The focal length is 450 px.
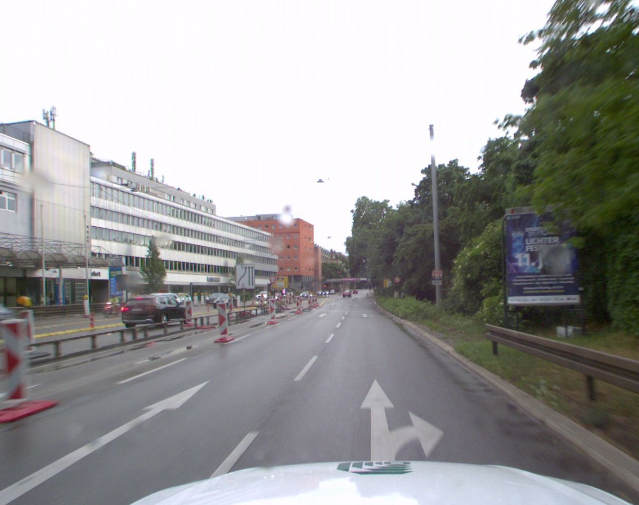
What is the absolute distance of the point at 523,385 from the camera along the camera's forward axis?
6.01 m

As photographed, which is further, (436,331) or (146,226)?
(146,226)

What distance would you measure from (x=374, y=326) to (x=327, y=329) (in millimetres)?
2389

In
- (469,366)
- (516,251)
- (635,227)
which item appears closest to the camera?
(469,366)

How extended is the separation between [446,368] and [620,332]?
16.4 ft

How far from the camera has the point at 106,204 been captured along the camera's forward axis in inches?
2872

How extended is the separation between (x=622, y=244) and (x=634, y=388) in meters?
7.78

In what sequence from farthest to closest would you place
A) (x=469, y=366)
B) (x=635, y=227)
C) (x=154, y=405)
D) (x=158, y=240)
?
(x=158, y=240)
(x=635, y=227)
(x=469, y=366)
(x=154, y=405)

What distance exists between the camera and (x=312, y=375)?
26.8ft

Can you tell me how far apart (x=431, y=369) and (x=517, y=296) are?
457 cm

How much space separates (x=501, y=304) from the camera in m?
13.9

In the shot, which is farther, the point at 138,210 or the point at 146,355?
the point at 138,210

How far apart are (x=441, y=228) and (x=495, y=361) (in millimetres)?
23092

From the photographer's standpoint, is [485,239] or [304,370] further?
[485,239]

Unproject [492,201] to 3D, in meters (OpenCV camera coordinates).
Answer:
(9.13, -2.58, 22.77)

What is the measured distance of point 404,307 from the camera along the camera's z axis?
24.5 m

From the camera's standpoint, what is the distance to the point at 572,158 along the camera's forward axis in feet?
18.9

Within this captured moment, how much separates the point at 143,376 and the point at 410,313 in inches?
639

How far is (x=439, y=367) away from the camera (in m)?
8.75

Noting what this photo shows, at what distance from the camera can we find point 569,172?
21.5 feet

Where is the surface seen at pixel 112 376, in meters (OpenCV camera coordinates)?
(-3.89, 2.38, 8.90)

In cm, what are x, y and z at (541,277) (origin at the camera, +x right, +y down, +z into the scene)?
(590, 67, 1125)

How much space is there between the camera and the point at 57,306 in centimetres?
4213
